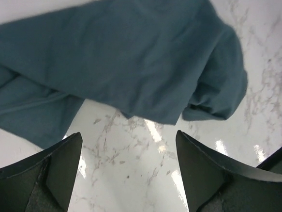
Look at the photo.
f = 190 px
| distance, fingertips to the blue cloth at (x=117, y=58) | 18.7 centimetres |
